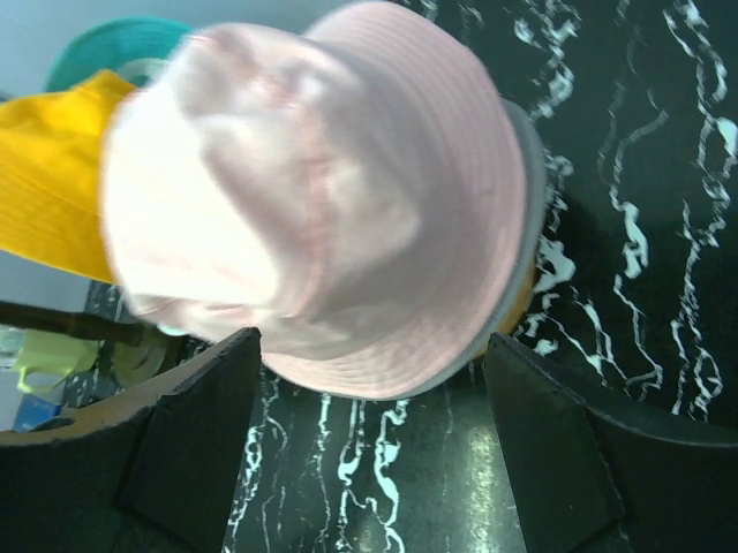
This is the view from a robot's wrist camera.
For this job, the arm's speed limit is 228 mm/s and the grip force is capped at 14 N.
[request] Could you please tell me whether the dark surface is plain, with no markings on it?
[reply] No, it has white veining.
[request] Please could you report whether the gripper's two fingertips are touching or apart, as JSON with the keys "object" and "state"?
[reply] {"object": "gripper fingertips", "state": "apart"}
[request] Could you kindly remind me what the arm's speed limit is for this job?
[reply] The arm's speed limit is 228 mm/s.
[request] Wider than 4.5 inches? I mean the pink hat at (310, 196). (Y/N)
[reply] Y
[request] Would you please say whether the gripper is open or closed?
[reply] The gripper is open, with a wide gap between its two fingers.
